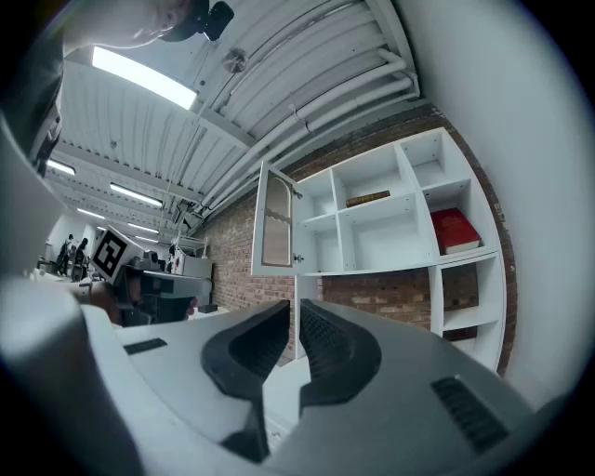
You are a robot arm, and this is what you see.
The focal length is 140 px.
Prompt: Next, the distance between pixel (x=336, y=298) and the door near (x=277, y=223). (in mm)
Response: The distance from pixel (x=336, y=298) to the door near (x=277, y=223) is 653mm.

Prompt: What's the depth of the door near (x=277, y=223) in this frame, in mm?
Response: The range from the camera to the door near (x=277, y=223) is 766mm.

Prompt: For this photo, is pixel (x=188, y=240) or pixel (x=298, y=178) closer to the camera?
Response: Looking at pixel (x=188, y=240) and pixel (x=298, y=178), what sits nearer the lens is pixel (x=298, y=178).

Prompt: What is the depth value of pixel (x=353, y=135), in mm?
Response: Measured from the camera, pixel (x=353, y=135) is 1125mm away.

